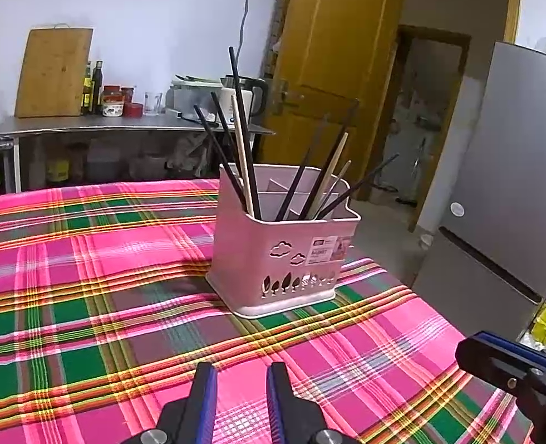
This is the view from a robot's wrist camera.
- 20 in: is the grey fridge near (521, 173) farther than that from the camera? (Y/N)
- Y.
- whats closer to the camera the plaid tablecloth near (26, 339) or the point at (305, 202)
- The plaid tablecloth near (26, 339) sits closer.
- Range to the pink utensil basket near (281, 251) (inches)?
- Roughly 13.4 in.
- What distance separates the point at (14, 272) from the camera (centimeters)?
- Estimated at 32.0 cm.
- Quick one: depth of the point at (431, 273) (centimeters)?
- 122.4 cm.
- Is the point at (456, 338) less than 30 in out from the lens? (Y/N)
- Y.
